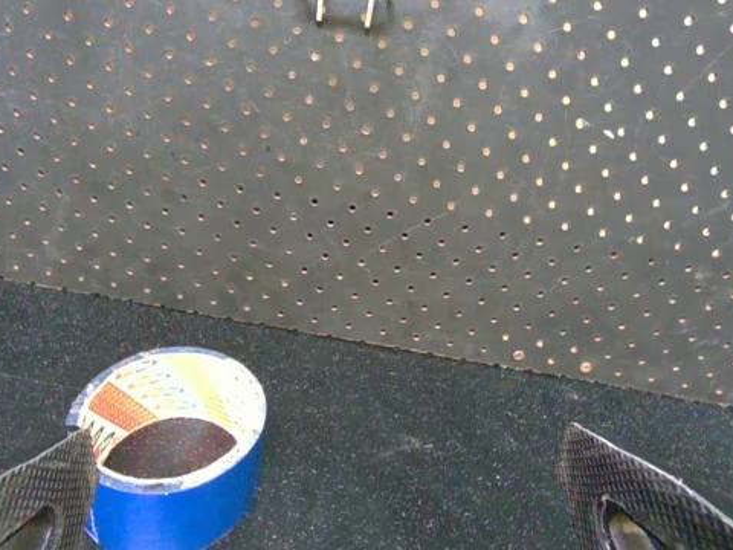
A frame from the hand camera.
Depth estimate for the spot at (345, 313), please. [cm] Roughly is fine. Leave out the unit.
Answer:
37
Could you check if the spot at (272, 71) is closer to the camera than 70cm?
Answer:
yep
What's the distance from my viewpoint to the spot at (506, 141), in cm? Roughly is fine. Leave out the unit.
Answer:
31
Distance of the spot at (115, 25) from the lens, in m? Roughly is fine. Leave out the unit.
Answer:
0.29
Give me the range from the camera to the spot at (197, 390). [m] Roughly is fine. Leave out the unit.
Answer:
0.27
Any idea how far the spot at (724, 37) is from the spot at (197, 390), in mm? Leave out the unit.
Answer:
346
